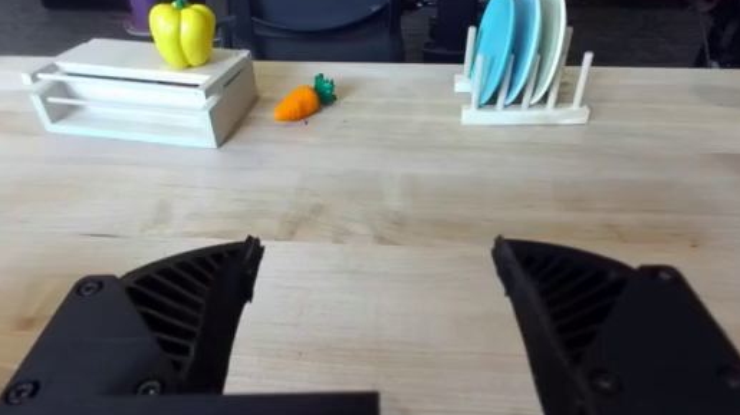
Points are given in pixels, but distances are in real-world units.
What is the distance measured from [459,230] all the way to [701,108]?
37.3cm

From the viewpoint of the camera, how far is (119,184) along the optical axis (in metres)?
0.46

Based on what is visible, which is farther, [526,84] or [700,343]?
[526,84]

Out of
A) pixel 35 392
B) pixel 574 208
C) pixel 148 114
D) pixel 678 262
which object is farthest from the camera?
pixel 148 114

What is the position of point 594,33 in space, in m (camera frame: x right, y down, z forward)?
(1.226, -0.954, 2.850)

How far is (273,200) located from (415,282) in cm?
14.5

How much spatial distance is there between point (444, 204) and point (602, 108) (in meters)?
0.27

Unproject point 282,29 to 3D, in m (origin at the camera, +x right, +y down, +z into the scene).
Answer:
(-0.240, -0.489, 1.433)

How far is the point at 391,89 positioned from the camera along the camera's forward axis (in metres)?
0.62

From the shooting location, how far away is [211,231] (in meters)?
0.42

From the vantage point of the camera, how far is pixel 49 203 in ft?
1.40

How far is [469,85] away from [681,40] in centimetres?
274.6

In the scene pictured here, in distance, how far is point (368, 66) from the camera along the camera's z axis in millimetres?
661

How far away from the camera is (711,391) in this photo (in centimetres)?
10.3

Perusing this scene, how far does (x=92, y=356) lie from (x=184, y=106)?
429 millimetres

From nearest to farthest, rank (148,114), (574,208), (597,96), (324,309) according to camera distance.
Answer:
(324,309) → (574,208) → (148,114) → (597,96)

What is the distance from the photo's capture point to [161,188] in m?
0.46

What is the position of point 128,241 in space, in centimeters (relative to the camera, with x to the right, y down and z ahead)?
(-18.5, 2.6, 40.4)

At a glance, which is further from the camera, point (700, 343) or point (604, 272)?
point (604, 272)

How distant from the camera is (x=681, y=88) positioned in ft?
2.08

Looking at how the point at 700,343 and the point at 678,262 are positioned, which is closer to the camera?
the point at 700,343

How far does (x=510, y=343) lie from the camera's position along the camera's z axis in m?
0.35

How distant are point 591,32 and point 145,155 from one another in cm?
289.8
